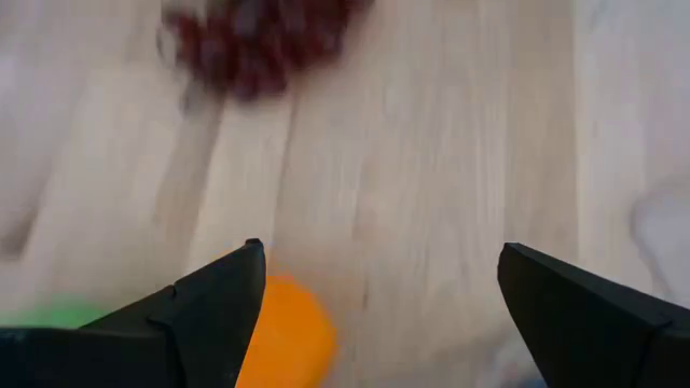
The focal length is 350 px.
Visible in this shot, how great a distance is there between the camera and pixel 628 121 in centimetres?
23.9

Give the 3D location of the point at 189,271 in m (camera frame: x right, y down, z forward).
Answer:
(-0.094, 0.045, 0.205)

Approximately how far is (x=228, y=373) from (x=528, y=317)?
75 mm

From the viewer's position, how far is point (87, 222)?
8.28 inches

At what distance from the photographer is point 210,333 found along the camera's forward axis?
0.234 ft

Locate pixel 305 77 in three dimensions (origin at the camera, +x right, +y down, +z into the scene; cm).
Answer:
(-2.9, -8.1, 24.0)

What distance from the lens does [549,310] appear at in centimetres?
8.1

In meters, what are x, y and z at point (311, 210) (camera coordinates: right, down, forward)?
(-0.022, 0.010, 0.216)

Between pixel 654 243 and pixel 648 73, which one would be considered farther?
pixel 648 73

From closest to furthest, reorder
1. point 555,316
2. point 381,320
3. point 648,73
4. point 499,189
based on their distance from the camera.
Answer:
point 555,316 → point 381,320 → point 499,189 → point 648,73

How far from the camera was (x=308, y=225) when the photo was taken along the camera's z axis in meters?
0.214

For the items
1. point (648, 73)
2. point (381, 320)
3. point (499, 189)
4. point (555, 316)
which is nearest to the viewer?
point (555, 316)

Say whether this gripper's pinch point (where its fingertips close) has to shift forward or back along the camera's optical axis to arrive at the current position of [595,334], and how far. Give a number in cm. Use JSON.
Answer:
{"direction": "back", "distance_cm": 4.1}

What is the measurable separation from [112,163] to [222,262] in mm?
183

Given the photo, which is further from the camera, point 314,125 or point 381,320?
point 314,125

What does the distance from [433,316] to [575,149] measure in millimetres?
148

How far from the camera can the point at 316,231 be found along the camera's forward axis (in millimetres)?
213

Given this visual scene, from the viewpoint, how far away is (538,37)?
10.01 inches

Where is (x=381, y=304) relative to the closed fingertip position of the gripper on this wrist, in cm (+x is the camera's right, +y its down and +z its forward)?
(0.9, 4.6, 9.4)

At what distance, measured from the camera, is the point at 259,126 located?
0.755 ft

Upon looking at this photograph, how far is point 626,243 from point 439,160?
12.9cm

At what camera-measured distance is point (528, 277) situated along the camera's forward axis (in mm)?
88

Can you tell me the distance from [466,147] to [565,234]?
0.083m

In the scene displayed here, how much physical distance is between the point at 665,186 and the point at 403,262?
184 mm

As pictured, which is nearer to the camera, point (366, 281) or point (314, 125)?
point (366, 281)

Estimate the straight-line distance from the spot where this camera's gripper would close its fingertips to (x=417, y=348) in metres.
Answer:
0.117

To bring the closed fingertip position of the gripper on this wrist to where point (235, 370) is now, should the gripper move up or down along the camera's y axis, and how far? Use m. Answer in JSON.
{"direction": "down", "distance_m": 0.024}
